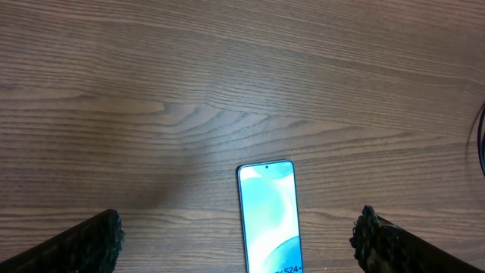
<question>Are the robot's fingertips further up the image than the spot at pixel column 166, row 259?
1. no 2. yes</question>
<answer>2</answer>
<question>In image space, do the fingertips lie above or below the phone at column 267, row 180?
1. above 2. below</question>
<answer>2</answer>
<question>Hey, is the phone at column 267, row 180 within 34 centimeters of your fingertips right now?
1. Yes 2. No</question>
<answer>1</answer>
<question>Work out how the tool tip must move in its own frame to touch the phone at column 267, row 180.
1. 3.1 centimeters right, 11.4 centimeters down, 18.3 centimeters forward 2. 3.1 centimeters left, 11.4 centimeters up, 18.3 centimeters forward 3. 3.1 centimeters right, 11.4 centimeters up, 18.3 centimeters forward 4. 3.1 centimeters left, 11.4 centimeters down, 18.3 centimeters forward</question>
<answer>1</answer>
